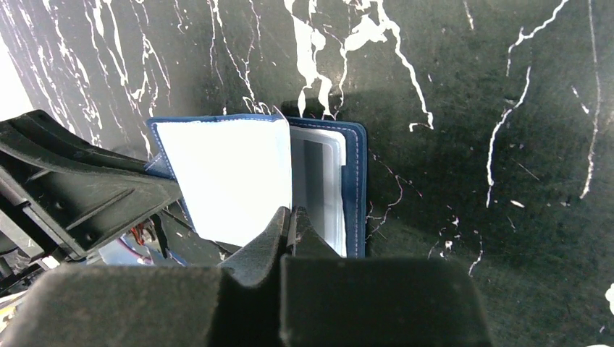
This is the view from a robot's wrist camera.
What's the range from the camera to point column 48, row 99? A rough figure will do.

0.44m

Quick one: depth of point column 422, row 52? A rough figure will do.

0.12m

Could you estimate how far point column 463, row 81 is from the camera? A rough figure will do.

0.11m

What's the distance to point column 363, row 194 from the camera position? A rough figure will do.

0.16m

